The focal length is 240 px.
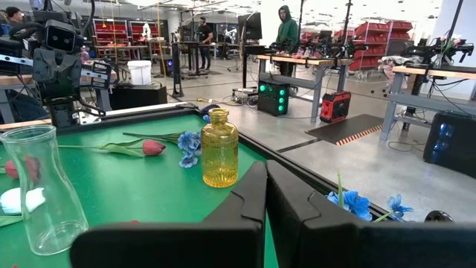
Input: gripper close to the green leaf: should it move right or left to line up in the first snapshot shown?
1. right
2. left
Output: 2. left
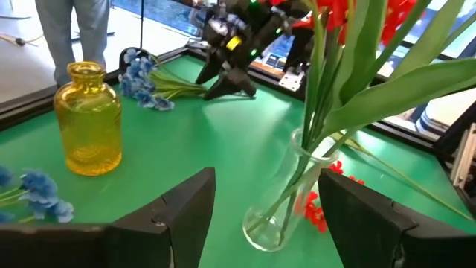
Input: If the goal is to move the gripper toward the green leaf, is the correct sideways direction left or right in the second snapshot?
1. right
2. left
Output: 1. right
